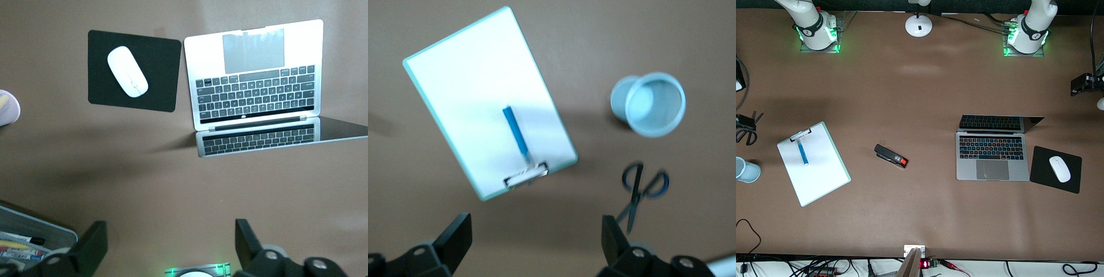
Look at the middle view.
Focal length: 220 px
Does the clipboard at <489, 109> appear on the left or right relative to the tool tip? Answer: Left
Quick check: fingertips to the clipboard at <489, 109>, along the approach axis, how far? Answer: 27.4 centimetres
